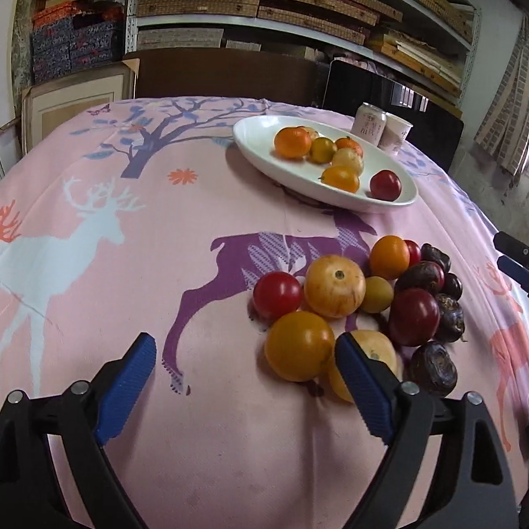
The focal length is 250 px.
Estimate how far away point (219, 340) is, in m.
0.145
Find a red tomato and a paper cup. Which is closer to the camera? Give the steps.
Red tomato: pixel (277, 292), depth ≈ 14.5 cm
Paper cup: pixel (398, 129), depth ≈ 39.9 cm
Comparison: 14.5 < 39.9
Closer: red tomato
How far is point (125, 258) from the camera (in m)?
0.175
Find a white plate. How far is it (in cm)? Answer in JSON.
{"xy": [253, 134], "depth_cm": 31.4}
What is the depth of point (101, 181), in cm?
23.5
